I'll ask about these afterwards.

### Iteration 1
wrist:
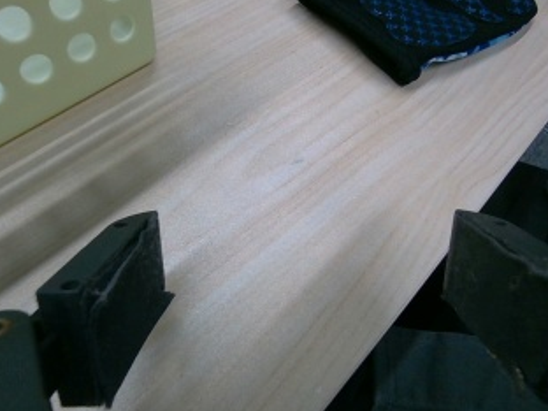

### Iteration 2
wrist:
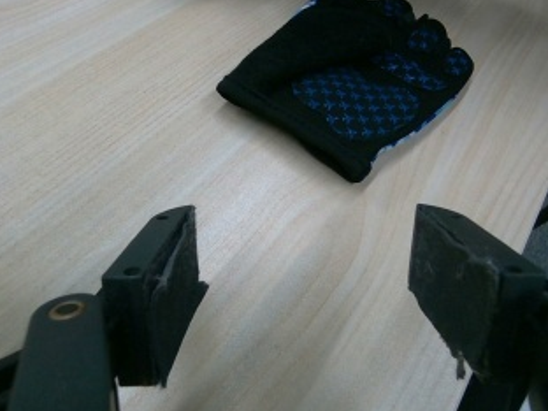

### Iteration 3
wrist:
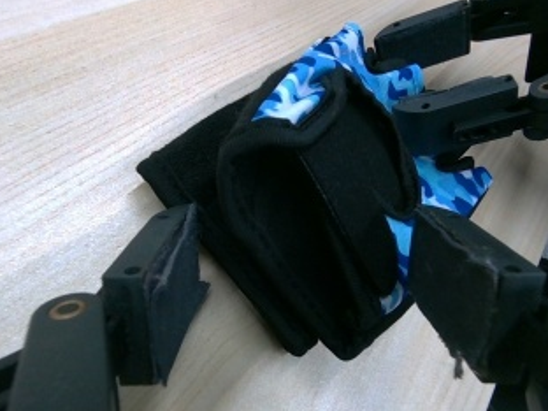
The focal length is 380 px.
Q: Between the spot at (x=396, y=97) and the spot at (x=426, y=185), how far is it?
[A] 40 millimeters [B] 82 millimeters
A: [A] 40 millimeters
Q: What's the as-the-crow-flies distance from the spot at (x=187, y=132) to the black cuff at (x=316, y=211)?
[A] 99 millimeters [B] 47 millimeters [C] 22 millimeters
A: [B] 47 millimeters
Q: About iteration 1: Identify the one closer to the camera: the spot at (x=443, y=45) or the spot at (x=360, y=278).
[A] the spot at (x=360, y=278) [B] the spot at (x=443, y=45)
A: [A] the spot at (x=360, y=278)
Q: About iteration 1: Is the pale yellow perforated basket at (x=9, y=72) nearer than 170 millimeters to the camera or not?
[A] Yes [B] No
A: [A] Yes
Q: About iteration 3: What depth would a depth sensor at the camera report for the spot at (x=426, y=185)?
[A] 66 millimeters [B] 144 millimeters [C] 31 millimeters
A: [B] 144 millimeters
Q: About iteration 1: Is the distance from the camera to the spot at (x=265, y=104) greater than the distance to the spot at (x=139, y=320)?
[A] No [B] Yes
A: [B] Yes
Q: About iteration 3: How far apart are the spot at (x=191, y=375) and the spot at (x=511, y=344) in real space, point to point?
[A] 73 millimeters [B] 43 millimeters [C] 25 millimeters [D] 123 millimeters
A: [A] 73 millimeters
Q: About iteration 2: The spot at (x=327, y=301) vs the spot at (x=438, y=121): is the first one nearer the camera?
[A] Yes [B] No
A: [A] Yes
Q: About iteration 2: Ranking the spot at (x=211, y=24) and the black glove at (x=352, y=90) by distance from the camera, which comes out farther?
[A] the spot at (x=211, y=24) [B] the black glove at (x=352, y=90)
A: [A] the spot at (x=211, y=24)
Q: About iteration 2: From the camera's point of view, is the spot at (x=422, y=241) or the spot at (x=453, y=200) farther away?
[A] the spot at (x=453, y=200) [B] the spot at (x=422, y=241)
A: [A] the spot at (x=453, y=200)
